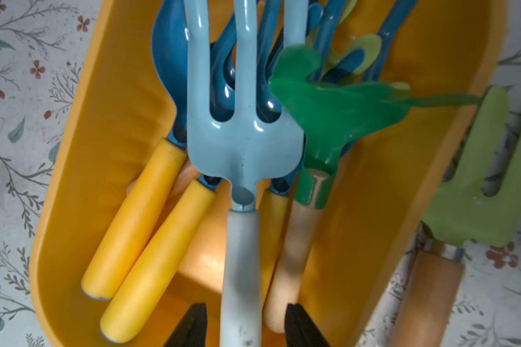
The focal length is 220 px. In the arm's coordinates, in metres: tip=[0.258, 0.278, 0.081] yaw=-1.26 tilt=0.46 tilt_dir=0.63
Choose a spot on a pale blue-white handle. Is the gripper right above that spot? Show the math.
Pale blue-white handle: pixel (241, 303)
Spot straight below the gripper: (256, 288)
Offset right in the image: about -0.008 m
Offset up in the image: about -0.007 m
Image right, in the arm's axes = (cos(yaw), sin(yaw)) = (cos(-1.26), sin(-1.26)) = (0.306, -0.952)
Image up, in the arm's axes = (-sin(yaw), cos(yaw)) = (0.952, 0.306)
Move = offset right * image right + offset up * image up = -0.008 * (0.306, -0.952) + (-0.007) * (0.952, 0.306) = (-0.009, 0.005) m
Target = tip + move = (0.258, 0.278) + (-0.009, 0.005) = (0.249, 0.283) m
Distance to move = sqrt((-0.009)^2 + 0.005^2) = 0.010 m
Lined up (within 0.02 m)? 0.010 < 0.02, so yes
